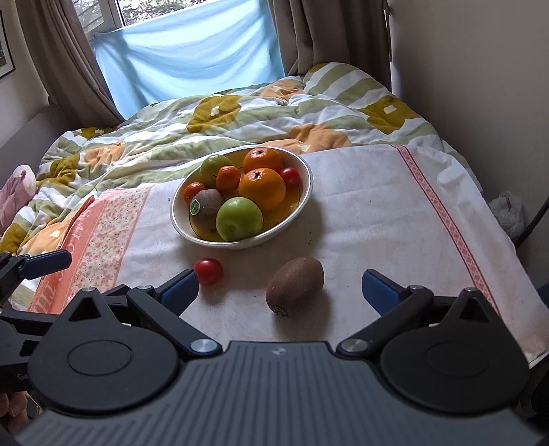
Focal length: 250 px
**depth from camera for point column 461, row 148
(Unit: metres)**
Estimated at 0.814 m.

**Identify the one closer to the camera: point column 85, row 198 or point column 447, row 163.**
Point column 447, row 163 is closer to the camera.

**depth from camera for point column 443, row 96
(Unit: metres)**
Maybe 0.831 m.

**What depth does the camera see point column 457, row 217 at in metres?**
Close to 0.279 m.

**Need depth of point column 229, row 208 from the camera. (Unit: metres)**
Maybe 0.285 m.

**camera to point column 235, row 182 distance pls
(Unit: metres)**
0.332 m or so.

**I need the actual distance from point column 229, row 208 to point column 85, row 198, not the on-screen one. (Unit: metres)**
About 0.920 m, straight-line.

